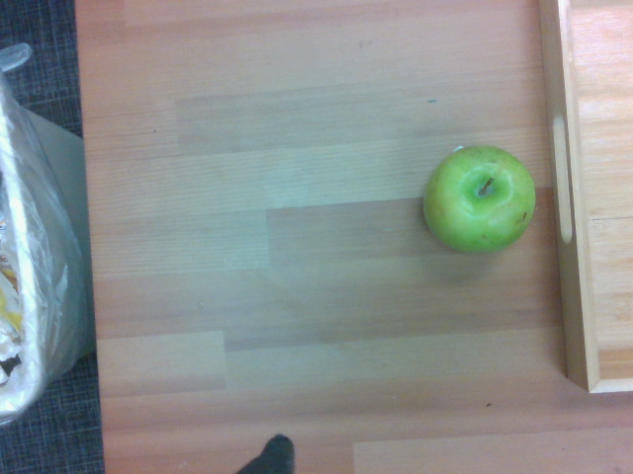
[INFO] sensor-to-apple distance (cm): 34.9
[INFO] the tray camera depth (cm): 35.8
